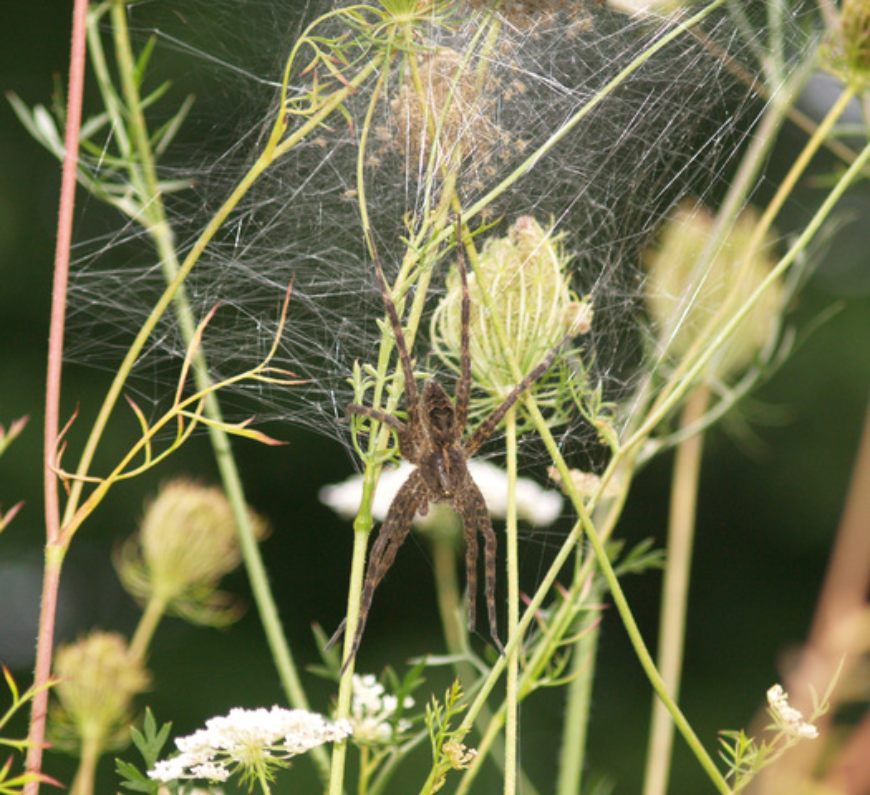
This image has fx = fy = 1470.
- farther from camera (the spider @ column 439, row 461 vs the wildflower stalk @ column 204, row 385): the spider
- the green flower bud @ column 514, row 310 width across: 2.6 cm
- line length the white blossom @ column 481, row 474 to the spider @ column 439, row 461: 2.3 cm
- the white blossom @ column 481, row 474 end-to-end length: 4.9 cm
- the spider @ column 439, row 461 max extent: 8.9 cm
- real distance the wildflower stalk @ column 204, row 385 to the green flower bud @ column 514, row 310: 5.7 cm
